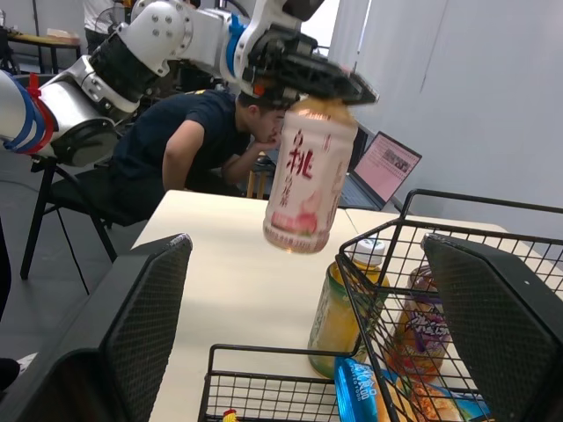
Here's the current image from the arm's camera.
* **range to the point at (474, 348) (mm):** 79
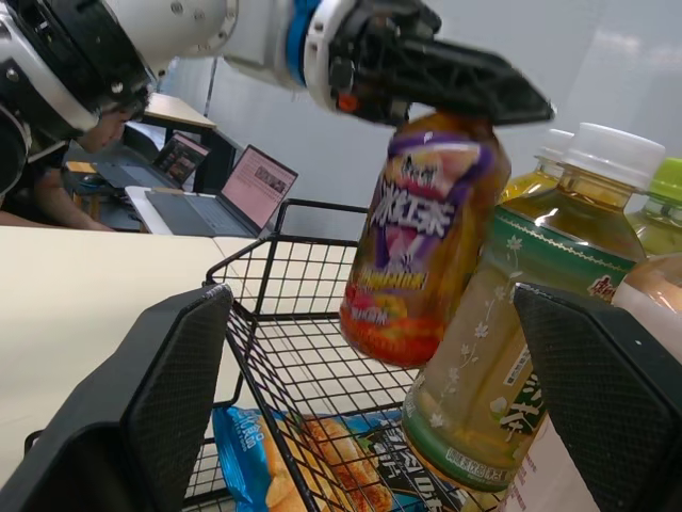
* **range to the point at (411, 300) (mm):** 185
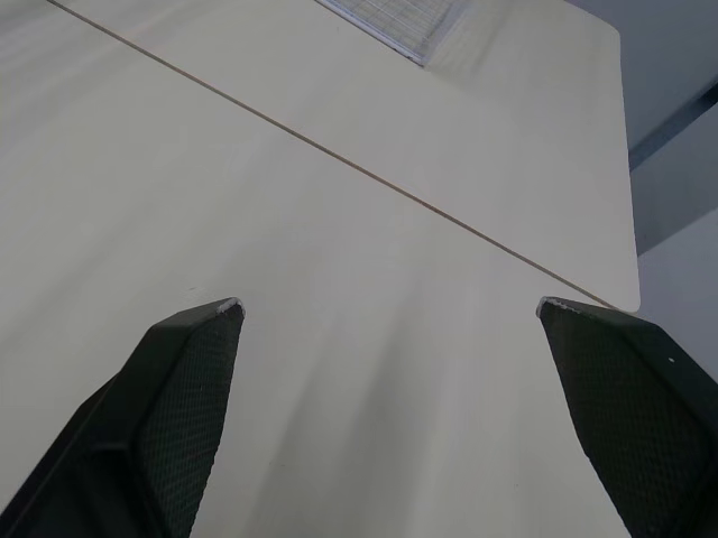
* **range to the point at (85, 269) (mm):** 175
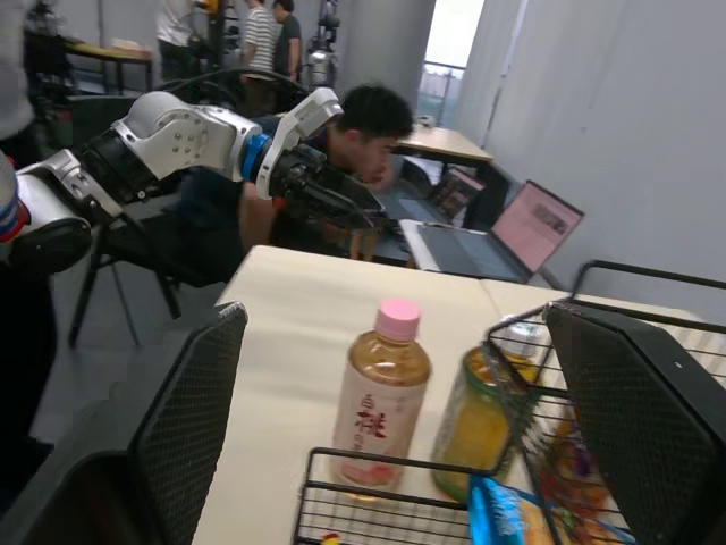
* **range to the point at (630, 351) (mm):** 73
